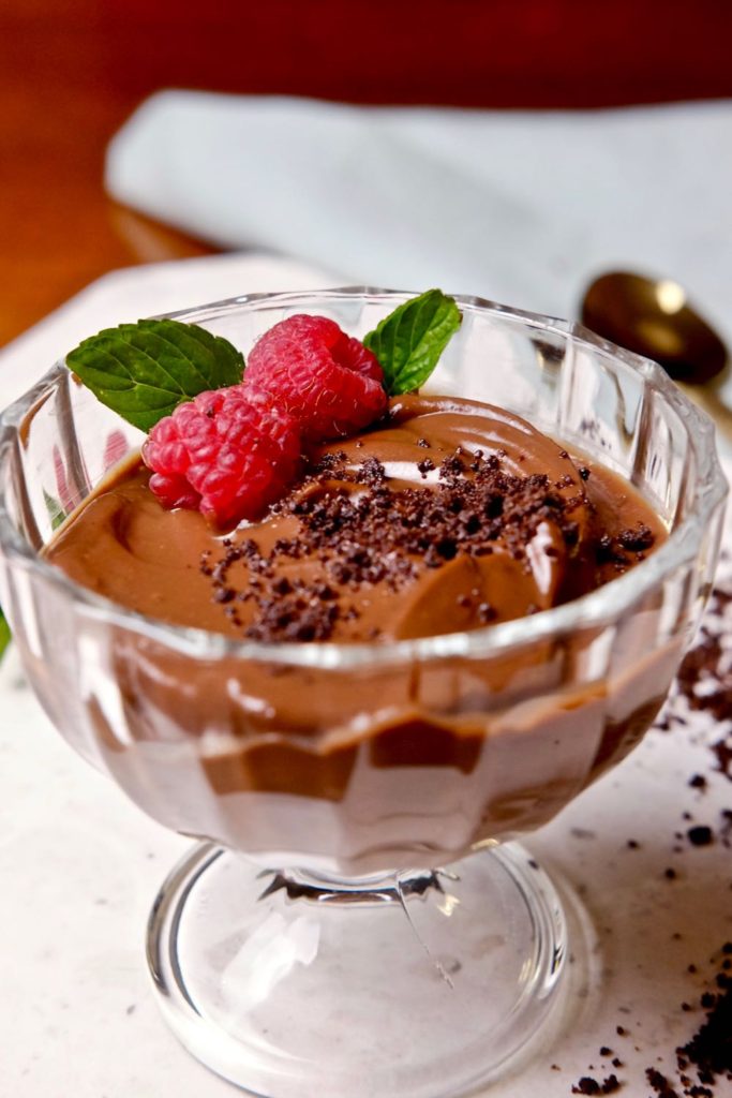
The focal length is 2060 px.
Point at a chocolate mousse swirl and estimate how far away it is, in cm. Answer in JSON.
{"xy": [377, 537], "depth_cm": 27.6}
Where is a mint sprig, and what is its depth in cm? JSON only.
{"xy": [153, 368], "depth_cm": 30.6}
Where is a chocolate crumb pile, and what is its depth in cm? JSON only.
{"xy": [398, 539], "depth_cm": 27.5}
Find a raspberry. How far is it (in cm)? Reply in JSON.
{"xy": [224, 455], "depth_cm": 28.3}
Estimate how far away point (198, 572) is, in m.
0.274
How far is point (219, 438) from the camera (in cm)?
28.6
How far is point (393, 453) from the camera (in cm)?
29.5
